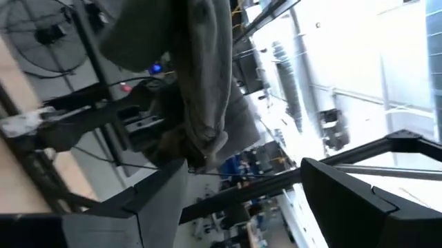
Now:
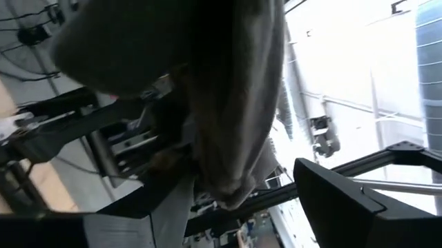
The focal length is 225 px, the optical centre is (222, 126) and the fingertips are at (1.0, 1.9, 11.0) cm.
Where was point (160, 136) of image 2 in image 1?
[166, 119]
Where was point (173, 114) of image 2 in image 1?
[176, 101]
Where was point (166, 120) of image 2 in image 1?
[171, 106]
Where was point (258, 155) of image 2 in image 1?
[224, 108]
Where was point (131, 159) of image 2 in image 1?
[143, 137]
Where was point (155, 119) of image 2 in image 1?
[161, 104]
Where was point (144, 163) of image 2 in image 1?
[154, 140]
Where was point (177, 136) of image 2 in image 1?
[180, 120]
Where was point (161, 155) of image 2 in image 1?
[168, 136]
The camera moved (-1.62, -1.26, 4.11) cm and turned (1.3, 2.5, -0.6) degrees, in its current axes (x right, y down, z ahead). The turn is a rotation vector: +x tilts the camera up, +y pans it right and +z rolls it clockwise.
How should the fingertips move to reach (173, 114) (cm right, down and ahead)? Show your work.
Match in image 1: (176, 101)
Lens distortion: small
Corrected for the turn = (176, 101) rotated by (-1.3, -2.5, 0.6) degrees = (166, 105)
Disparity in y = 105 - 114 = -9 px, too small to triangulate
Estimated depth ≈ 25.1 cm
Right of the camera = (x - centre x) · depth / focal length = (173 - 222) · 25.1 / 225 = -5.5 cm
Down from the camera = (y - centre y) · depth / focal length = (114 - 126) · 25.1 / 225 = -1.3 cm
From the fingertips = (right, down, depth) - fingertips = (-5.5, -1.3, 25.1) - (1.0, 1.9, 11.0) = (-6.5, -3.2, 14.1) cm
Between the fingers? no
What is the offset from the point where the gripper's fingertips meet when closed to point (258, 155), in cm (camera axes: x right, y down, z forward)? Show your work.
Match in image 1: (224, 108)
Lens distortion: small
Corrected for the turn = (224, 108) rotated by (-1.3, -2.5, 0.6) degrees = (214, 113)
Disparity in x = 214 - 258 = -44 px
Pixels from centre = 214 - 222 = -8 px
Depth = (focal length · move right - pixels from centre · move ahead) / disparity = (225 · (-1.62) - (-8) · 4.11) / (-44) = (-364.5 - (-32.88)) / (-44) = -331.62 / (-44) = 7.5 cm
Right of the camera = (x - centre x) · depth / focal length = (258 - 222) · 7.5 / 225 = 1.2 cm
Down from the camera = (y - centre y) · depth / focal length = (155 - 126) · 7.5 / 225 = 1.0 cm
From the fingertips = (right, down, depth) - fingertips = (1.2, 1.0, 7.5) - (1.0, 1.9, 11.0) = (0.2, -0.9, -3.5) cm
Between the fingers? no
